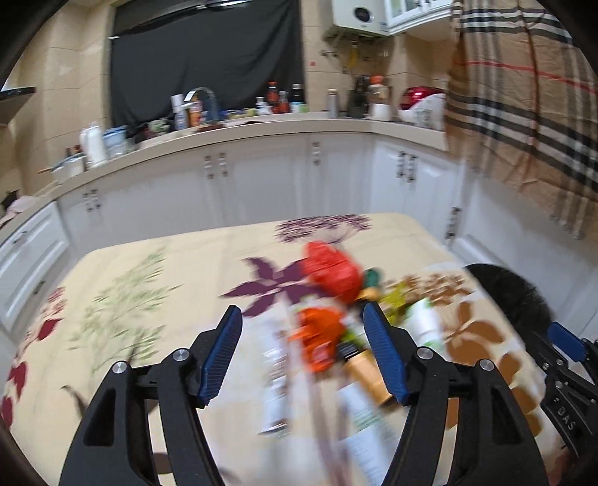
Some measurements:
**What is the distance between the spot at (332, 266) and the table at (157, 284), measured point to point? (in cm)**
26.1 cm

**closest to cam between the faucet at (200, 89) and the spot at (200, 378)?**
the spot at (200, 378)

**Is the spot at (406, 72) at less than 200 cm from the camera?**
yes

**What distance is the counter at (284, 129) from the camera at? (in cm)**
94.6 cm

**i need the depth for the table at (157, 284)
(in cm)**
29.7 cm

